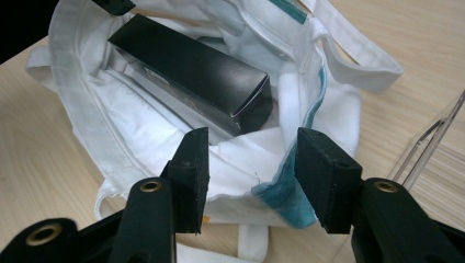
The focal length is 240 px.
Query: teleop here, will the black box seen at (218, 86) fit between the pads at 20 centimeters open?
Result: Yes
